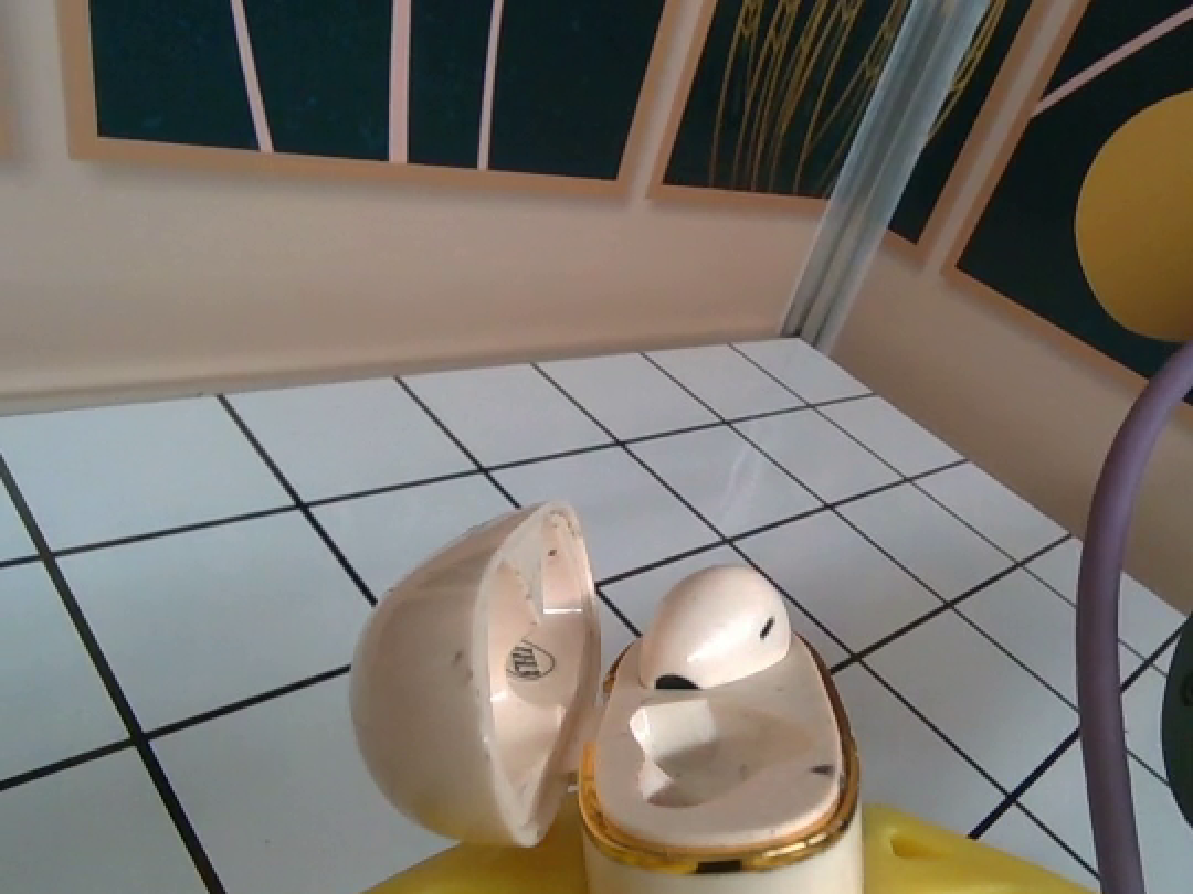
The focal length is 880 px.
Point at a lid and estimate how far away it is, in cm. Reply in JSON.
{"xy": [473, 694], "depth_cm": 6.7}
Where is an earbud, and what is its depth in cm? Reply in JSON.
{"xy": [719, 630], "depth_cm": 8.5}
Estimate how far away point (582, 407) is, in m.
0.567
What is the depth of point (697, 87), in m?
0.599
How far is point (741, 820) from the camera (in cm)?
6.3
